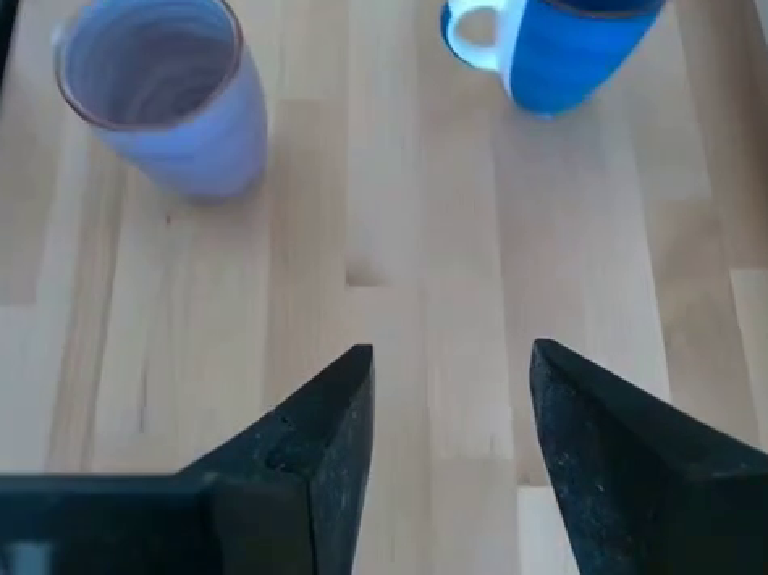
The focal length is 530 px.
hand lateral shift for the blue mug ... right 7.3 cm
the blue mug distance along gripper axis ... 19.5 cm
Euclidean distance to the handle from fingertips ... 24.5 cm
